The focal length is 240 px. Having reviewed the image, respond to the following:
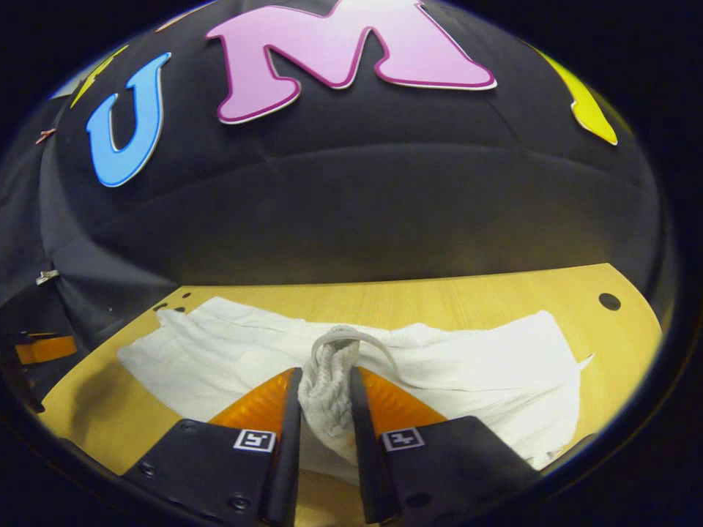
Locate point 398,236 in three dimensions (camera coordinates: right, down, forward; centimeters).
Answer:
(6.6, -4.3, 32.0)

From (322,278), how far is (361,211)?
0.540 feet

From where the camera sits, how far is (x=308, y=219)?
1.039 feet

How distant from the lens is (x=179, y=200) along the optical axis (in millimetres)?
299

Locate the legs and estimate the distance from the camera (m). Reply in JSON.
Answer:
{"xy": [477, 366], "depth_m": 0.183}

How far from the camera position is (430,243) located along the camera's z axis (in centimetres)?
32.2

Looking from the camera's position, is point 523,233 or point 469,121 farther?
point 523,233

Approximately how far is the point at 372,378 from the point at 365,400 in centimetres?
2.6

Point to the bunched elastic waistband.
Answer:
(330,380)

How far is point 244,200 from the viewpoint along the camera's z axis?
0.981ft

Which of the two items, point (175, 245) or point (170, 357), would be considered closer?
point (170, 357)

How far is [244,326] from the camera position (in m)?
0.337

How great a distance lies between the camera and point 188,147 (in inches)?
9.35

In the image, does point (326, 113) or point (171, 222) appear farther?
point (171, 222)

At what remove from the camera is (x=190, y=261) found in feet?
1.360

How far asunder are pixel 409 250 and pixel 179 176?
378 mm

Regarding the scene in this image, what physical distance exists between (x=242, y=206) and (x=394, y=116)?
0.249 m

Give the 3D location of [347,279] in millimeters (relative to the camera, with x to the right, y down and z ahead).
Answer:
(-7, 31, 400)

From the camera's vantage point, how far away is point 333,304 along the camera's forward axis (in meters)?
0.363
